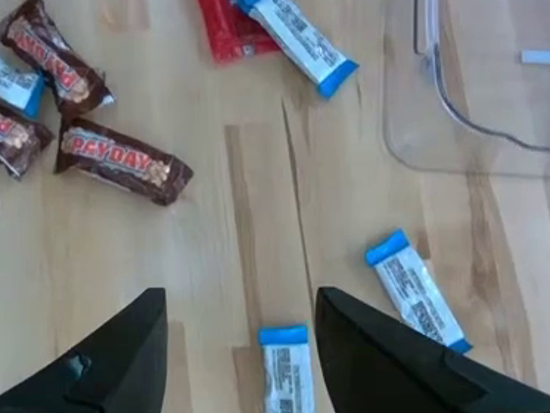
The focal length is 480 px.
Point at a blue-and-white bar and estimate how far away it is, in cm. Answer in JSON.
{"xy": [288, 397], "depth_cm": 31.0}
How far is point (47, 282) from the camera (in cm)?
33.3
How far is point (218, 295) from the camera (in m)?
0.330
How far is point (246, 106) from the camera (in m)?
0.345
